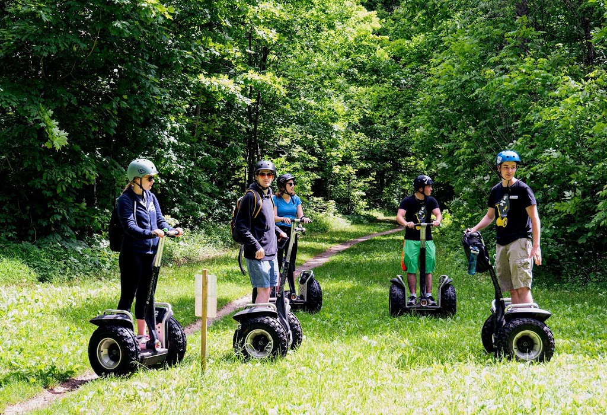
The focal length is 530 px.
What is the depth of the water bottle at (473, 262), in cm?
583.2
